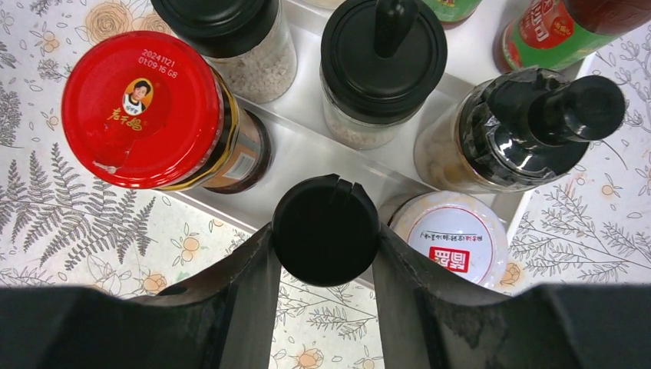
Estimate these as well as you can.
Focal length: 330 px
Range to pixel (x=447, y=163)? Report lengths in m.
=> Roughly 0.202 m.
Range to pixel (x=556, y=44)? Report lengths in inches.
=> Roughly 8.1 in.
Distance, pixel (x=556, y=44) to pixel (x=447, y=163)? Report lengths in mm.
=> Roughly 103 mm.
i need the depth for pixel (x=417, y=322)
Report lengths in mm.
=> Roughly 70 mm.
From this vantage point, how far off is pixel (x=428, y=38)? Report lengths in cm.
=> Roughly 15.9 cm.
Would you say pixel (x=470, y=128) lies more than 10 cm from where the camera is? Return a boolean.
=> True
